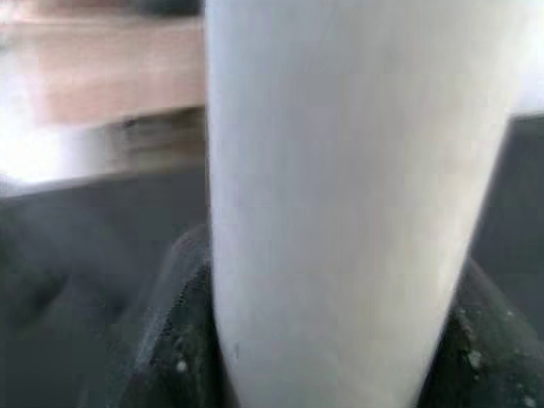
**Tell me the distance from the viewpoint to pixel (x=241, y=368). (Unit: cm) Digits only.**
6.2

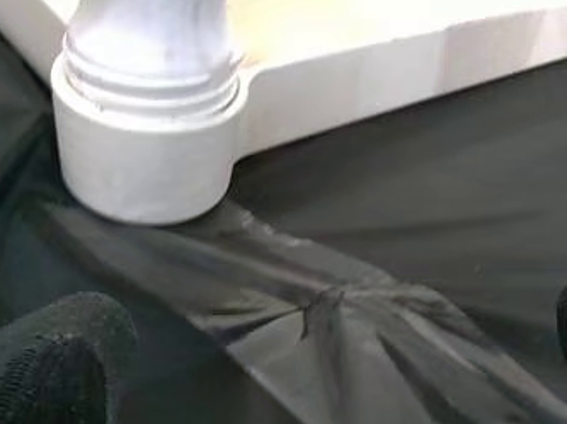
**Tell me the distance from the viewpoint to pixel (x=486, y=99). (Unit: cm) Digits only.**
34.0

